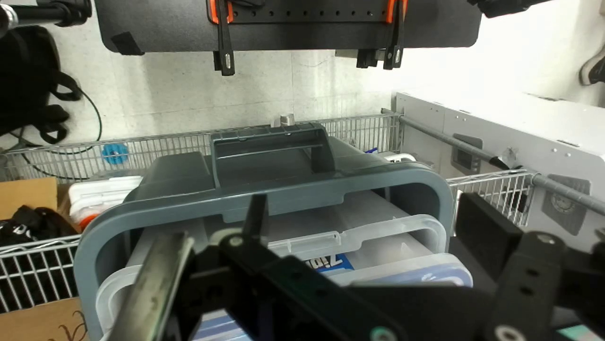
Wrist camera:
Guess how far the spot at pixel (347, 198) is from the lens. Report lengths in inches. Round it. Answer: 19 in.
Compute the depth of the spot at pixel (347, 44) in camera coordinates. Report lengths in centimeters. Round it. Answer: 53 cm.
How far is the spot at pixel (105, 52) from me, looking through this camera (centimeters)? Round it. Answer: 112 cm.
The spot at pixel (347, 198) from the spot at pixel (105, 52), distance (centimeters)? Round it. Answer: 103 cm.
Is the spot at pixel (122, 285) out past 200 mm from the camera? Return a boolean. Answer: True
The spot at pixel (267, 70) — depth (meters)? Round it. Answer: 1.27 m.
